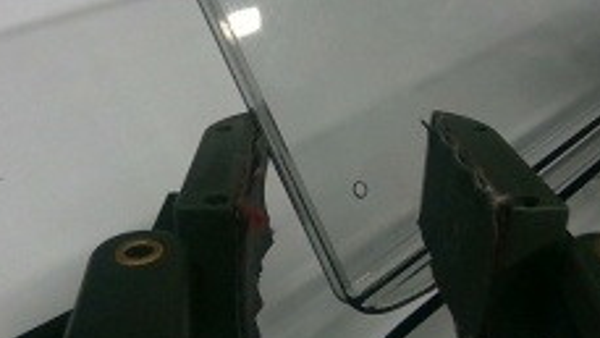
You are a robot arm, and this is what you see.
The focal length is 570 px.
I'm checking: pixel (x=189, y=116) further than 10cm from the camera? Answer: yes
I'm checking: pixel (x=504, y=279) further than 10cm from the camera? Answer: no
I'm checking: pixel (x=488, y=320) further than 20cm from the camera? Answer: no
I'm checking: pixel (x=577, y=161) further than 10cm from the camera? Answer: yes
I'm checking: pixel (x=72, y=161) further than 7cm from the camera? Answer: yes
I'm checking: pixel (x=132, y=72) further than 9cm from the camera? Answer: yes
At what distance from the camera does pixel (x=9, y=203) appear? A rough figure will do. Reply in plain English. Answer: Around 15cm.
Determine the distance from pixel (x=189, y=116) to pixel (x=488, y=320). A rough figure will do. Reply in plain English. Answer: 13cm or so.
